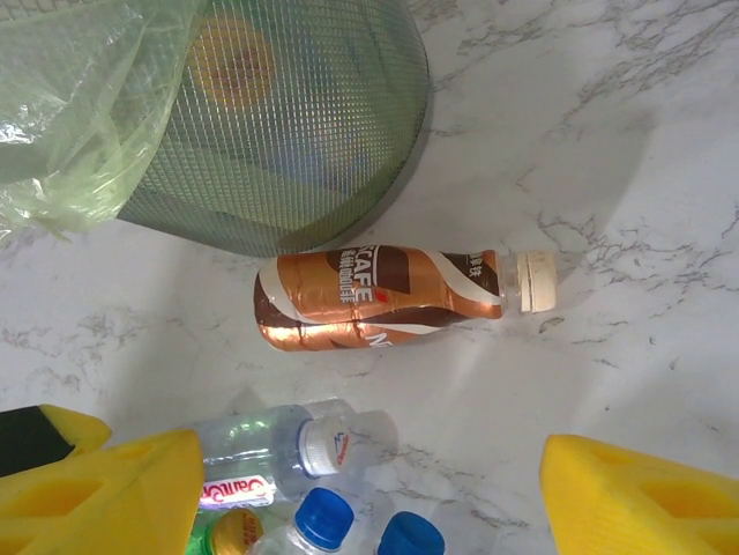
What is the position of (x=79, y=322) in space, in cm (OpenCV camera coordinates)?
(-27.0, 3.8, 42.0)

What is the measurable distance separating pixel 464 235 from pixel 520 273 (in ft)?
0.195

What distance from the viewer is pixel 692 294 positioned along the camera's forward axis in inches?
8.85

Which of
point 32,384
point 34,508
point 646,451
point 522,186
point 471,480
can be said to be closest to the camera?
point 34,508

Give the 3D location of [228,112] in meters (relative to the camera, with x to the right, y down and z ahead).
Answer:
(-0.053, -0.064, 0.171)

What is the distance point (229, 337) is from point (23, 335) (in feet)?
0.871

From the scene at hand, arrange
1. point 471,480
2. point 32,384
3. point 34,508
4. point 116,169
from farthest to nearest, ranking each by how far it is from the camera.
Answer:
point 32,384 > point 471,480 > point 116,169 > point 34,508

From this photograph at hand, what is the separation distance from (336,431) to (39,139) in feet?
0.644

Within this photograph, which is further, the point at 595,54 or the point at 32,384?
the point at 32,384

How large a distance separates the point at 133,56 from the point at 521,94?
0.230m

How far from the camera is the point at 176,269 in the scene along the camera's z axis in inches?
14.95

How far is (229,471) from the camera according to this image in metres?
0.258

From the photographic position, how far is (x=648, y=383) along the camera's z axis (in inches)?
8.86

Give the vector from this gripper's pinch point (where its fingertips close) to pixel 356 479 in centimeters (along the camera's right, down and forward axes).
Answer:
(-0.9, 8.6, 18.6)

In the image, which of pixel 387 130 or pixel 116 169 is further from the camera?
pixel 387 130

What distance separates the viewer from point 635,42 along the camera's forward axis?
26.0 cm

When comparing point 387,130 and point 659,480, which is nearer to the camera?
point 659,480

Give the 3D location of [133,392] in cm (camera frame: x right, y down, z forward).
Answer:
(-19.5, 9.2, 37.3)

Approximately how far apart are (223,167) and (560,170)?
0.617 ft

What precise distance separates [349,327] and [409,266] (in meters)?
0.046

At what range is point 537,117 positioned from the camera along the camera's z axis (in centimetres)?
27.5

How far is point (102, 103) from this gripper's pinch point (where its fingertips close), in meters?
0.128

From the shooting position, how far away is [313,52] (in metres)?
0.184

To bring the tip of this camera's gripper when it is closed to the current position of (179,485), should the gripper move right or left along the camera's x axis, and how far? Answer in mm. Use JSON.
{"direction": "left", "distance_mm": 36}

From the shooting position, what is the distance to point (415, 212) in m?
0.298

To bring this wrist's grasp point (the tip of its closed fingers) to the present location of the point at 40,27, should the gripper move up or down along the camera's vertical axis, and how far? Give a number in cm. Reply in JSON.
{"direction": "up", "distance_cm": 9.9}

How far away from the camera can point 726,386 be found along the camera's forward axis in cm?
21.2
